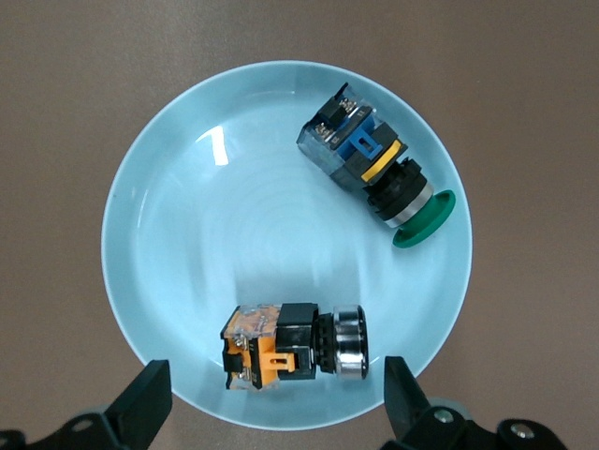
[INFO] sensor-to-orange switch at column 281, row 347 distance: 16.6 cm
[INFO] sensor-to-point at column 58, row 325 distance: 19.4 cm
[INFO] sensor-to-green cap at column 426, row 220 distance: 17.3 cm
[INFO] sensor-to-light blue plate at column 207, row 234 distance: 19.5 cm
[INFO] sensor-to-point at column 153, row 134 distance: 17.6 cm
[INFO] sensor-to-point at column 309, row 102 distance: 19.1 cm
